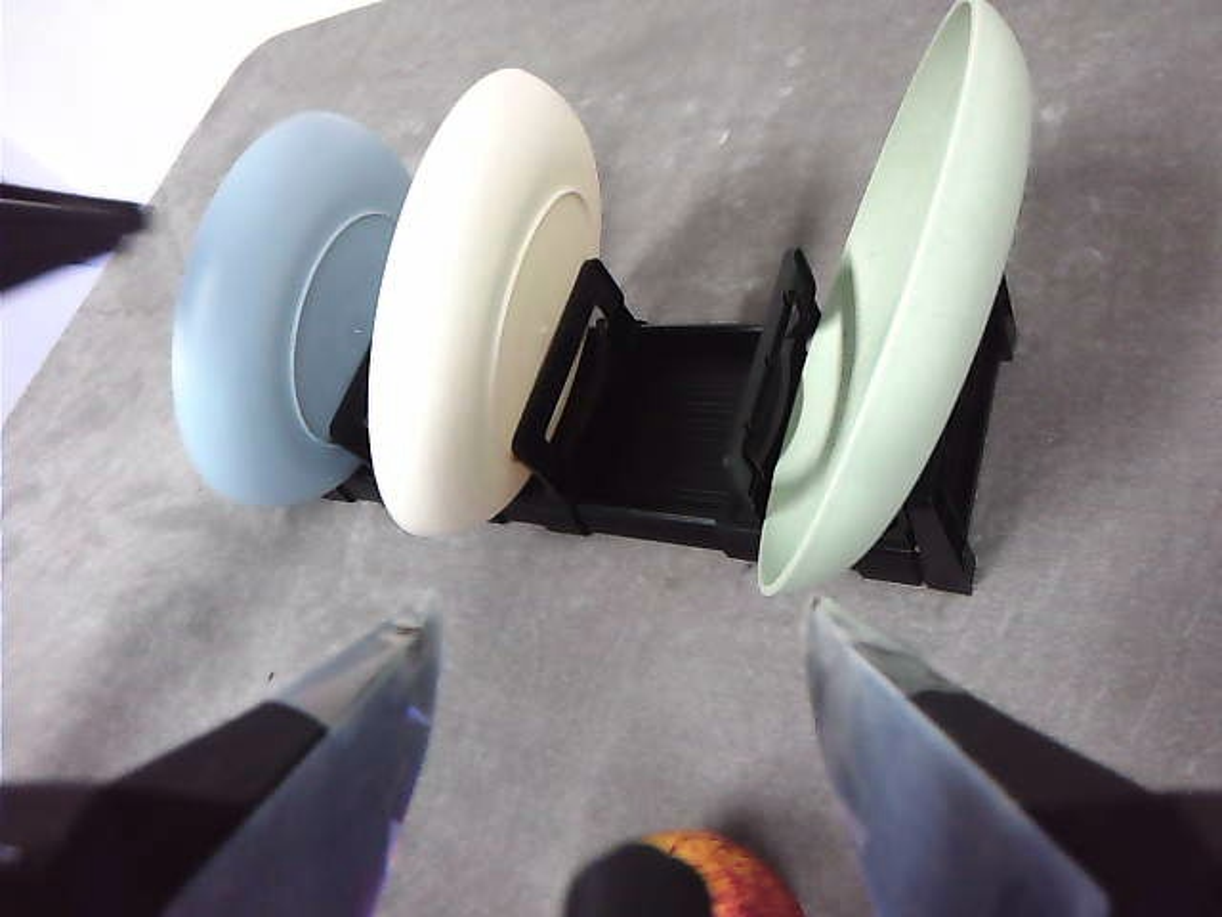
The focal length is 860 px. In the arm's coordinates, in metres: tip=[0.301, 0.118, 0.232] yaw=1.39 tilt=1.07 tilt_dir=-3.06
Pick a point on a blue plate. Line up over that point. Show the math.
Blue plate: pixel (273, 316)
Going straight down, the gripper lands at: (887, 884)
Gap right in the picture ≈ -0.199 m
Gap up in the picture ≈ 0.212 m
Picture right, in the arm's axes = (cos(yaw), sin(yaw)) = (cos(1.39), sin(1.39)) = (0.180, 0.984)
Picture up, in the arm's axes = (-sin(yaw), cos(yaw)) = (-0.984, 0.180)
Move = gap right × picture right + gap up × picture up = -0.199 × (0.180, 0.984) + 0.212 × (-0.984, 0.180) = (-0.244, -0.158) m
New position = tip + move = (0.301, 0.118) + (-0.244, -0.158) = (0.057, -0.040) m
Length of the move = √((-0.244)² + (-0.158)²) = 0.291 m
Lined up before the move (within 0.02 m)? 0.291 ≥ 0.02, so no
